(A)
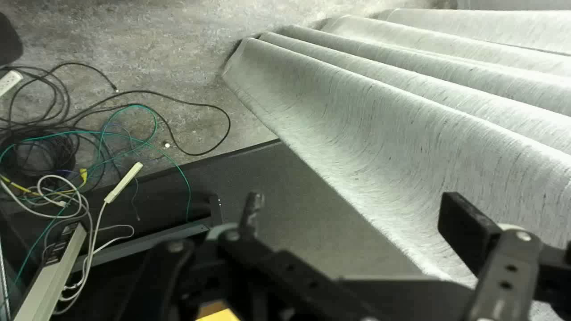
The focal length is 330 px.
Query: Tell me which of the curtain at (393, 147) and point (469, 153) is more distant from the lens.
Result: I think the curtain at (393, 147).
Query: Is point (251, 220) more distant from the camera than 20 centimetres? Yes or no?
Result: no
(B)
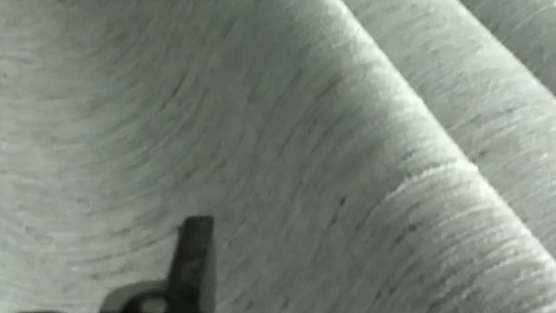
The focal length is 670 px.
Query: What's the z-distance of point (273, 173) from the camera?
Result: 26.0 centimetres.
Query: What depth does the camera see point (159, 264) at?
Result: About 28.1 centimetres.
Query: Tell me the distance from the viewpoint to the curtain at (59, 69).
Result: 34.6 centimetres.
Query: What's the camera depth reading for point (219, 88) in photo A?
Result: It's 177.3 centimetres away.
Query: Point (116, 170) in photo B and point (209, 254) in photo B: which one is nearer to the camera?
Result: Pretty sure it's point (209, 254) in photo B.
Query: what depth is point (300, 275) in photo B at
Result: 24.5 centimetres, roughly.
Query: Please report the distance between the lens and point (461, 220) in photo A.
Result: The depth is 13.9 centimetres.
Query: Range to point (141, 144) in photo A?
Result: Close to 179.3 centimetres.
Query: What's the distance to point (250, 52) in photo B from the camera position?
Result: 27.8 centimetres or so.
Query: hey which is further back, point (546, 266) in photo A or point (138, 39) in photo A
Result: Point (138, 39) in photo A, it's more distant.
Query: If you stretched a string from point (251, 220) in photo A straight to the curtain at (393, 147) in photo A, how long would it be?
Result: Around 40.4 centimetres, point to point.
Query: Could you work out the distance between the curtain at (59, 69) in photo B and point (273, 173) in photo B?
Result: 15.1 centimetres
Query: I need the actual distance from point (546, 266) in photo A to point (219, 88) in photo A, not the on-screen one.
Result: The distance is about 177.8 centimetres.
